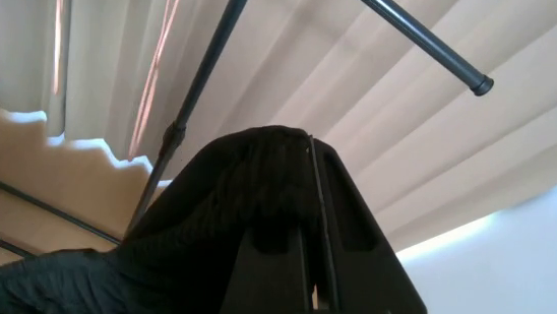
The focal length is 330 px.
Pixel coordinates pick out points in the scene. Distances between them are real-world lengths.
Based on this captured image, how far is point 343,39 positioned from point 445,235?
0.85 metres

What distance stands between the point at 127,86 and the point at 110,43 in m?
0.14

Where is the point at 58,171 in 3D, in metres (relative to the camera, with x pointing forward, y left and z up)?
(1.218, 0.824, -0.053)

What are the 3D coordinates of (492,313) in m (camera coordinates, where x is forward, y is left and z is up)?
(0.929, -0.610, -0.447)

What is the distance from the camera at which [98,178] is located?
127.9cm

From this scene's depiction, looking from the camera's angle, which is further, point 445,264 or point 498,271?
point 445,264

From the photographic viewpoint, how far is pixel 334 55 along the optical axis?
33.05 inches

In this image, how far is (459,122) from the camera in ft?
2.88

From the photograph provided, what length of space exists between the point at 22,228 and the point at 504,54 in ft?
4.77

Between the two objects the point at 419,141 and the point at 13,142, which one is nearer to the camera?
the point at 419,141

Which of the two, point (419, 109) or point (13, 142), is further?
point (13, 142)

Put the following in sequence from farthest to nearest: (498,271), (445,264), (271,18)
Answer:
(445,264) → (498,271) → (271,18)

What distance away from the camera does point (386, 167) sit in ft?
3.52

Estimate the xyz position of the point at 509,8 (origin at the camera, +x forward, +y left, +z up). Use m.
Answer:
(0.662, -0.461, 0.296)

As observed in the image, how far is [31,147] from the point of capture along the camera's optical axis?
3.976ft

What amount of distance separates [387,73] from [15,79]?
1208mm

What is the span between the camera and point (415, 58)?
78.2 centimetres

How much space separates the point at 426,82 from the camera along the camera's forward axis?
2.705 ft

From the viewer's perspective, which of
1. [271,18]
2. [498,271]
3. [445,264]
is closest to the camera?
[271,18]

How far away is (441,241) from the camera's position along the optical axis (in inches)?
48.34

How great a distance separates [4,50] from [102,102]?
0.30 m

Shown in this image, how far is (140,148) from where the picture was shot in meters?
1.32

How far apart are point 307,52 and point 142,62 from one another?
1.580 ft
